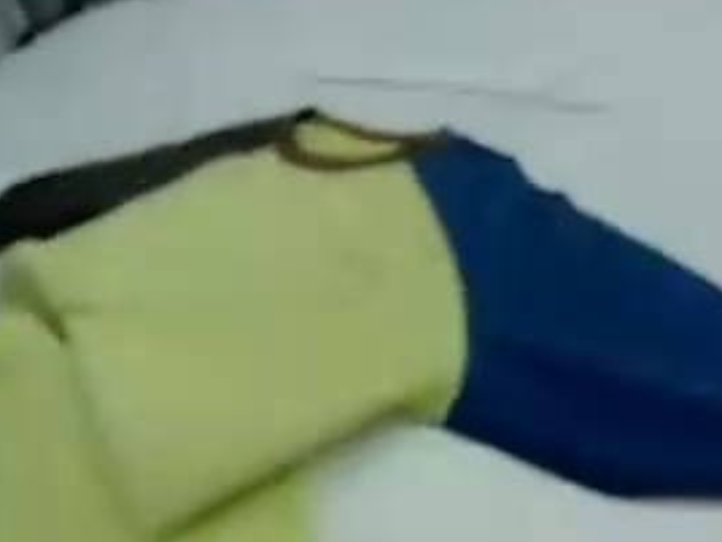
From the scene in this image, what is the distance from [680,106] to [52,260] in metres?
0.45

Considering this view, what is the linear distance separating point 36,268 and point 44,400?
95 mm

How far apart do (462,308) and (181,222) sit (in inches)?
8.15

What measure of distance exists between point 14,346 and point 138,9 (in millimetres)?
1199

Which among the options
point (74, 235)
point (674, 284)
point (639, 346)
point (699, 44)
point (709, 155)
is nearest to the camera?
point (639, 346)

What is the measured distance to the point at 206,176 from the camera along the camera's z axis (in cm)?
40.4

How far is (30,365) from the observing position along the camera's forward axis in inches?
11.89

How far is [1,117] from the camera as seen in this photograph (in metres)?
0.84

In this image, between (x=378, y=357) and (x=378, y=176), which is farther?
(x=378, y=176)

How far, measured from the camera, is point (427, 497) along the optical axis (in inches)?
7.57

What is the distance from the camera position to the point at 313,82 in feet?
1.67

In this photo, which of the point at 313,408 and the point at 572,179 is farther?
the point at 572,179

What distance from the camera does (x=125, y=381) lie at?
26.7cm

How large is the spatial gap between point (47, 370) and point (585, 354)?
289mm

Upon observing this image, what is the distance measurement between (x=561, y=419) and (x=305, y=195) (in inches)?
8.41

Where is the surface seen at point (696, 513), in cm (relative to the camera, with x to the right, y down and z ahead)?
(11.7, 8.2, 16.0)

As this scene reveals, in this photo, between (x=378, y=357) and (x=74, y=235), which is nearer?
(x=378, y=357)

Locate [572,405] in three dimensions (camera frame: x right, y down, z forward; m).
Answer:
(0.081, 0.051, 0.202)

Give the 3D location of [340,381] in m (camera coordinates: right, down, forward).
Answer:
(-0.009, 0.046, 0.234)

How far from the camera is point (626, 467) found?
178mm

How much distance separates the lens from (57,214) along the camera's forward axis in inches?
17.18

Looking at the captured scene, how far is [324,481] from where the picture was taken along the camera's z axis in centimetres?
20.6

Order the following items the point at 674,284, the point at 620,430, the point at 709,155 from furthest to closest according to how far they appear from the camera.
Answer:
1. the point at 709,155
2. the point at 674,284
3. the point at 620,430
